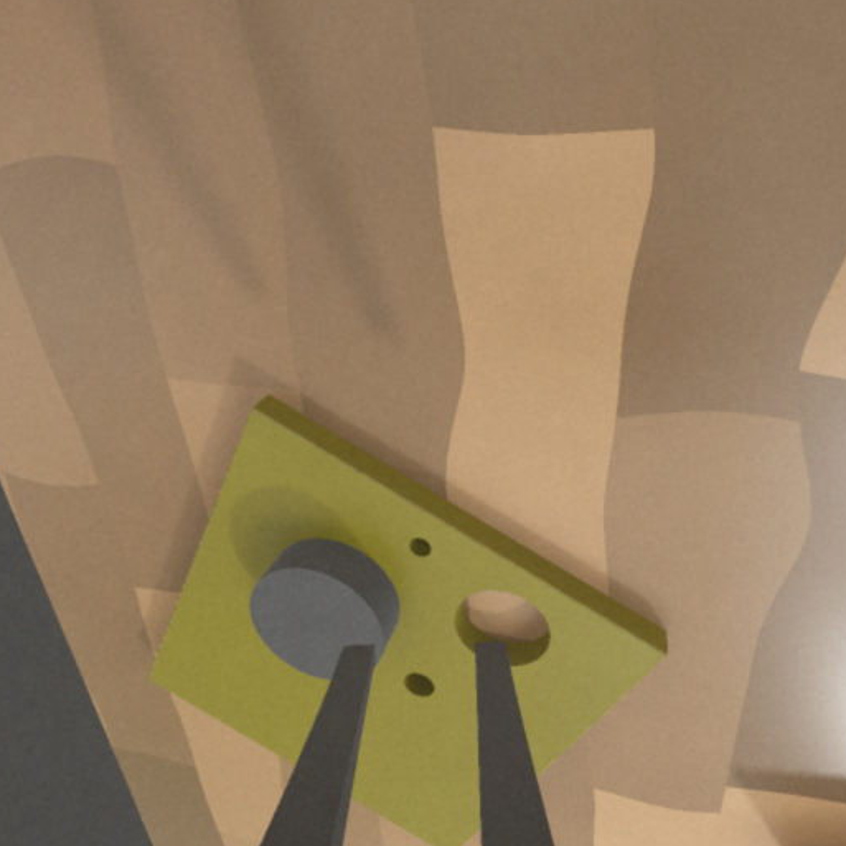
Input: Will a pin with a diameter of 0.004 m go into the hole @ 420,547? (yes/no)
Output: Yes.
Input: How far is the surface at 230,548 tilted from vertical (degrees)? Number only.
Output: 90
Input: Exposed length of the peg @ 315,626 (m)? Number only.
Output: 0.014
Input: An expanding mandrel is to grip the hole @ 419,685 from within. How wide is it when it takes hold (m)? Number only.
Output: 0.011
